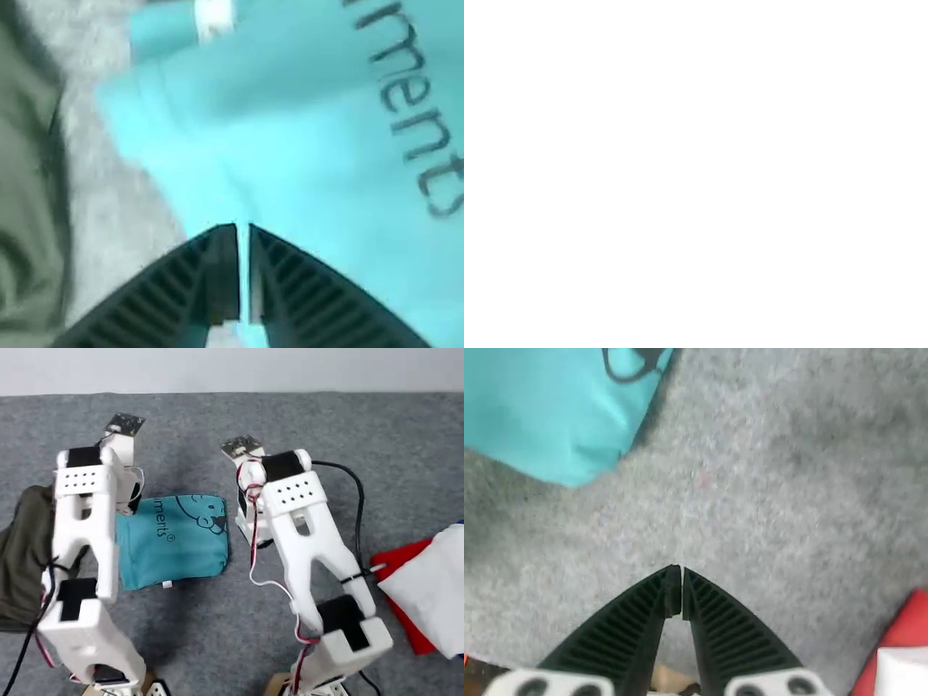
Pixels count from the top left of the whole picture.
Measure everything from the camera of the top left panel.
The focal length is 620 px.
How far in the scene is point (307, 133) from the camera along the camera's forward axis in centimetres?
16.2

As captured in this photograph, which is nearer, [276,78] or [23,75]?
[276,78]

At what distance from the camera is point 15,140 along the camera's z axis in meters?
0.18

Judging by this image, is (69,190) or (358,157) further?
(69,190)

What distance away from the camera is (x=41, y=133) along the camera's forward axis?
0.606 ft

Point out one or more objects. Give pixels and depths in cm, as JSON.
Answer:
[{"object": "teal shirt", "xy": [454, 78], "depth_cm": 15.4}]

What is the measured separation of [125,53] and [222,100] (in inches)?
1.59

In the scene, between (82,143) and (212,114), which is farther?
(82,143)

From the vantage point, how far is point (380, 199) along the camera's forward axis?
0.545 ft

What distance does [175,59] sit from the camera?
0.535ft

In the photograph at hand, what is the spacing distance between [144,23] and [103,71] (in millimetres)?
24

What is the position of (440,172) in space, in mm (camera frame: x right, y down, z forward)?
(55, 0, 162)

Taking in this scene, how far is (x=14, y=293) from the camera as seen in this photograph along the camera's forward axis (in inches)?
7.65

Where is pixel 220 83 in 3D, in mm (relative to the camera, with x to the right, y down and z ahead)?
(-3, -23, 161)

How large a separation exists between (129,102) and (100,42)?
3.0 centimetres

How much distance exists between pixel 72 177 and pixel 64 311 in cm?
4.7

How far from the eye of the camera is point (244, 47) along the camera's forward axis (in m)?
0.16

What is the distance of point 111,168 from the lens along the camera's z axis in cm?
19.5
